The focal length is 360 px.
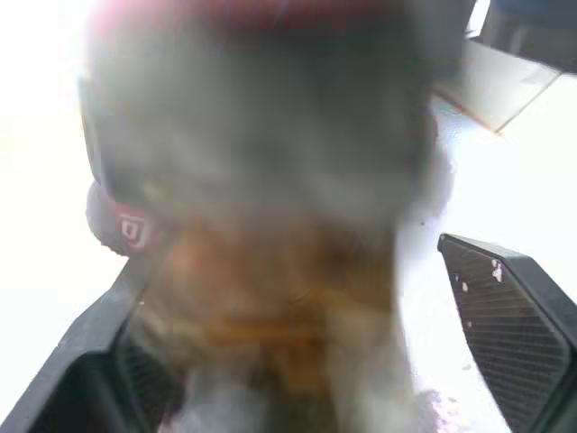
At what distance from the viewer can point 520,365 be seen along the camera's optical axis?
0.223ft

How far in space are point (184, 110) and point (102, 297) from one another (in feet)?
0.14

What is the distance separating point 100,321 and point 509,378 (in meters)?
0.08

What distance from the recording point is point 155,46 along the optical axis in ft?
0.25

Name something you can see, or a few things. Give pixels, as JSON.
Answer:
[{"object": "bottle", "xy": [270, 179]}]

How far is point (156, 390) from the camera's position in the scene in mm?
72

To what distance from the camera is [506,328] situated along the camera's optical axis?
0.236 feet

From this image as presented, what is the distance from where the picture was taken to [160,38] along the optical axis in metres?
0.08

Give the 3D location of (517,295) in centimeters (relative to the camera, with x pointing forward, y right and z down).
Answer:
(7.0, 4.5, 1.5)

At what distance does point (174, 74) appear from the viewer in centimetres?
7.9

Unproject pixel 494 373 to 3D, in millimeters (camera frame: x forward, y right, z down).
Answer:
(67, 39, 30)

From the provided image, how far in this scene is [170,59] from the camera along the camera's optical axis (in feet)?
0.26

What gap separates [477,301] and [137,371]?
7.4cm

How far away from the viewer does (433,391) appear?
110mm

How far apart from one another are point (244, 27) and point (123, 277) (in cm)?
6.0
